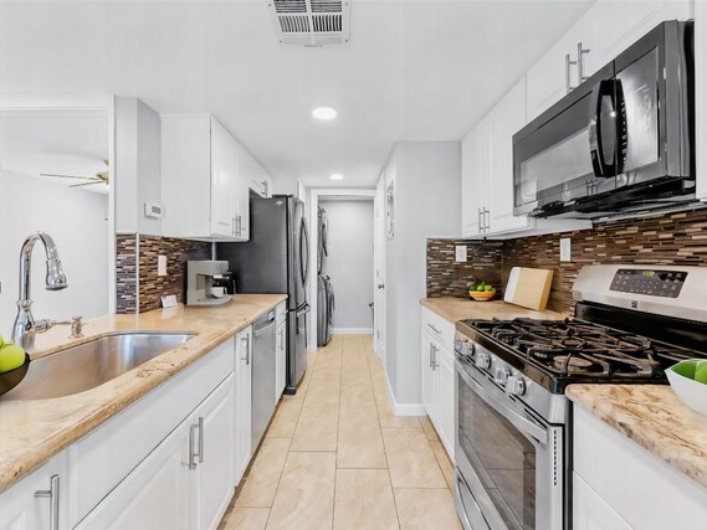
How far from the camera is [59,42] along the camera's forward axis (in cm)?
165

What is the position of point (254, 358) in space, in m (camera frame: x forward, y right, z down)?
(2.23, -0.59, 0.55)

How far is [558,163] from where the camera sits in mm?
1481

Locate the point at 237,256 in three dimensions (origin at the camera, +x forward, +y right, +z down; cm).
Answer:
(339, -103, -8)

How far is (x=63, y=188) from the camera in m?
4.84

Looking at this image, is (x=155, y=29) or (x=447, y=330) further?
(x=447, y=330)

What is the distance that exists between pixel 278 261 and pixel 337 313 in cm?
281

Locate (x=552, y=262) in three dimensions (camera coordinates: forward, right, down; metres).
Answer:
(2.31, 1.18, -0.02)

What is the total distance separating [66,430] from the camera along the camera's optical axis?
72 centimetres

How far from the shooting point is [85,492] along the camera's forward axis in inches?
31.3

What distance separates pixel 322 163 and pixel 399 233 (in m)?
1.27

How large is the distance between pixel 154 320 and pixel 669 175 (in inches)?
85.5

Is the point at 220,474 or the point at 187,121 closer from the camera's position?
the point at 220,474

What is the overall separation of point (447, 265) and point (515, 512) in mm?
1977

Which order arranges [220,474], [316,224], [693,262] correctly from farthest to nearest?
[316,224] > [220,474] > [693,262]

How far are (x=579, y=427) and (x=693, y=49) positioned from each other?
39.1 inches

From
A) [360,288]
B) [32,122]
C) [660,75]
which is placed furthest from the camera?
[360,288]

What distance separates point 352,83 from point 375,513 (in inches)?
85.5

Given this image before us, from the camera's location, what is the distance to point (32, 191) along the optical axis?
4.31 m

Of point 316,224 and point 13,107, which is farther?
point 316,224

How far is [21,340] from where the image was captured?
135 cm

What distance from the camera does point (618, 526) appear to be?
81cm

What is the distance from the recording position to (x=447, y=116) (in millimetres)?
2490
